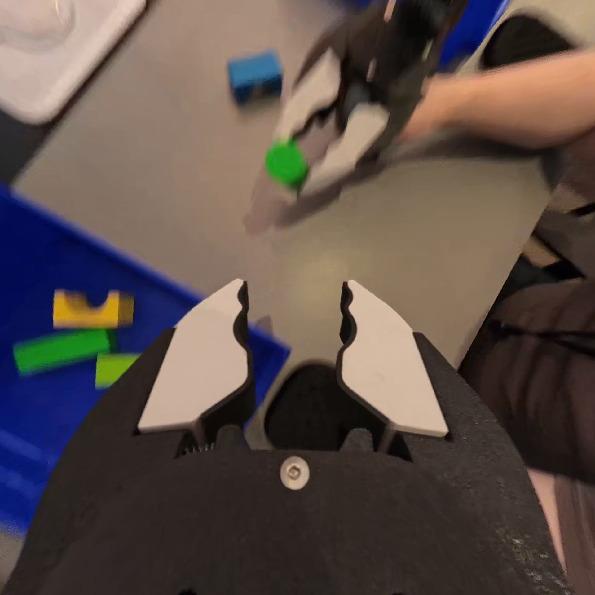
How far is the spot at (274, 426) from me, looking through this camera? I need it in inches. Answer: 11.4 in, roughly.
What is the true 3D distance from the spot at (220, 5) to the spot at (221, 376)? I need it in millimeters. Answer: The distance is about 469 mm.
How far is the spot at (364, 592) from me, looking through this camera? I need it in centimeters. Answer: Depth: 3.6 cm.
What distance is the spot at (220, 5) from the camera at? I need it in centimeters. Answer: Somewhere near 31.7 cm.
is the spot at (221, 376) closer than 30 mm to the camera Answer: No.
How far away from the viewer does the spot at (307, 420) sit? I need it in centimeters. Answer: Depth: 29.2 cm.
